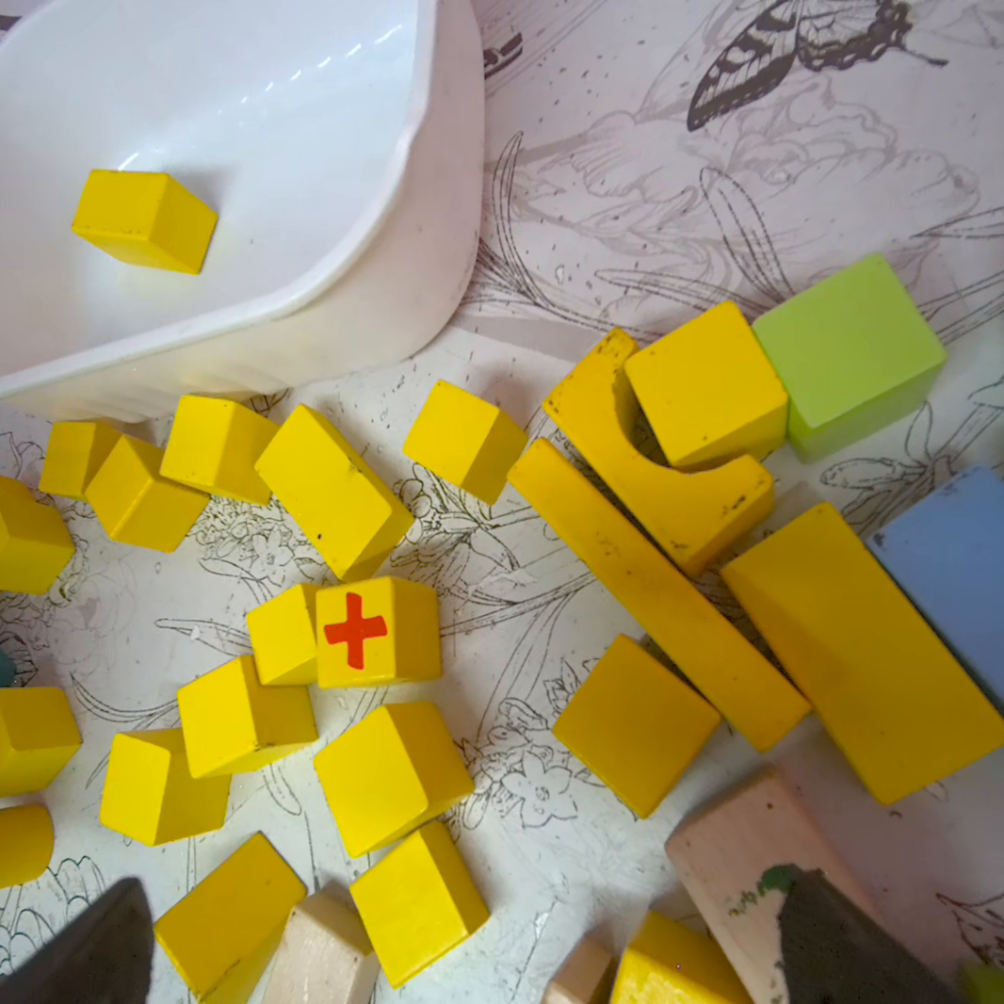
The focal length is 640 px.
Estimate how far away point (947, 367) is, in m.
0.162
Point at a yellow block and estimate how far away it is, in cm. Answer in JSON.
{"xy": [903, 708], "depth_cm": 14.2}
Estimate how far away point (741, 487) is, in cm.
15.1
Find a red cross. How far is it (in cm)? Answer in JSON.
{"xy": [357, 629], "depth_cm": 19.1}
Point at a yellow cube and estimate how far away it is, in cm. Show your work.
Pixel: (143, 218)
Edges: (81, 198), (211, 237)
Apparent size = sqrt((211 - 81)^2 + (237 - 198)^2) = 136 px
Real size: about 6.3 cm
Distance = focal length * real size / apparent size = 640 * 6.3 / 136 = 29.6 cm
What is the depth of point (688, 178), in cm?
20.1
